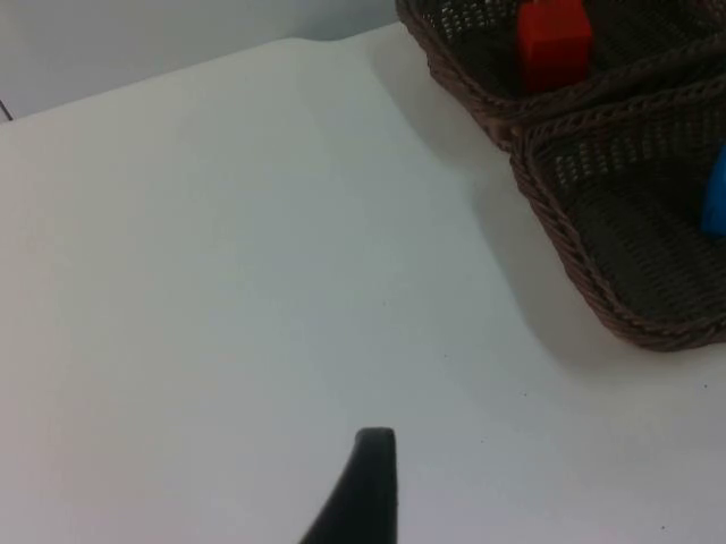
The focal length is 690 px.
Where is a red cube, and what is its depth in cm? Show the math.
Position in the image: (554, 40)
Edge pixels: (519, 47), (592, 42)
Size in pixels = √((592 - 519)² + (47 - 42)²) = 73 px
Real size ≈ 5.6 cm
Distance = focal length · real size / size in pixels = 690 · 5.6 / 73 = 52.9 cm
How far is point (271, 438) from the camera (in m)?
0.45
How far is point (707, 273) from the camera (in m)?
0.47
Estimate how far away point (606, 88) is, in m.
0.50
